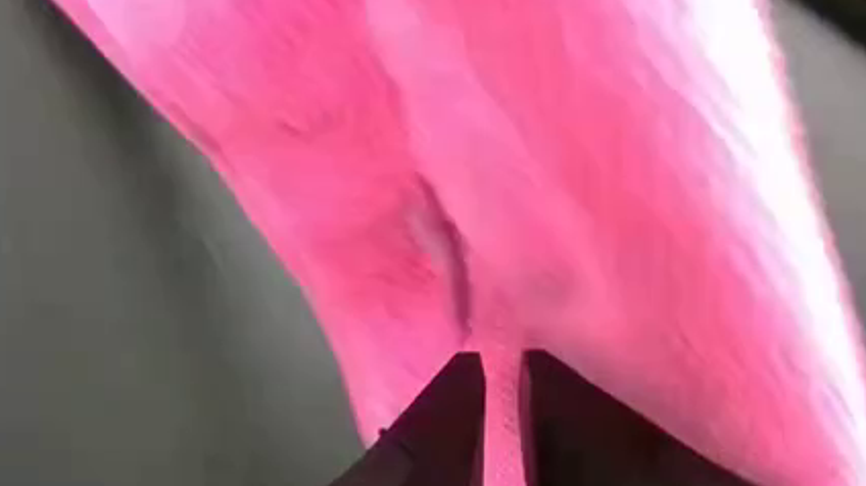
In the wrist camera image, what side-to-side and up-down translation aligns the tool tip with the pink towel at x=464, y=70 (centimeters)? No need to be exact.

1 left / 5 up

